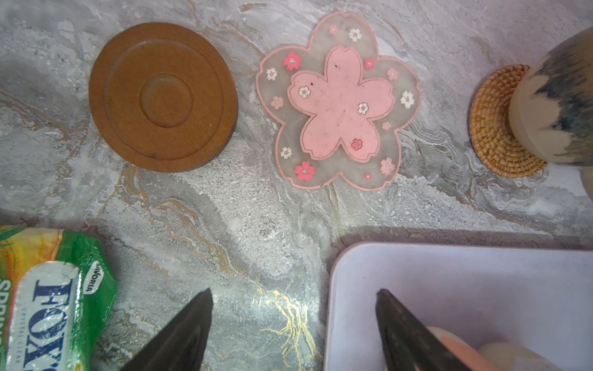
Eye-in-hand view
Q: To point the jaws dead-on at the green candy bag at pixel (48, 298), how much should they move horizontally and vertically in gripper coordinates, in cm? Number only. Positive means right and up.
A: (-17.6, -4.8)
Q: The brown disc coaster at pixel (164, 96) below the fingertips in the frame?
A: no
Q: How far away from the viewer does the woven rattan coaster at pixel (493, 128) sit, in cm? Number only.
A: 21.0
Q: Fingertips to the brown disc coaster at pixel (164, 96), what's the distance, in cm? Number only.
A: 17.2
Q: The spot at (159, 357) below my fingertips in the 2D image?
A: yes
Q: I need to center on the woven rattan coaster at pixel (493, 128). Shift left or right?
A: right
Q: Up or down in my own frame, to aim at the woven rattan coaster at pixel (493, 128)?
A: up
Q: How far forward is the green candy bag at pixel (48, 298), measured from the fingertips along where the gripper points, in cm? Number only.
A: 3.5
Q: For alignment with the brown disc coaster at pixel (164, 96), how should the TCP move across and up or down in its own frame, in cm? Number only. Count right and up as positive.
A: (-10.4, 7.0)
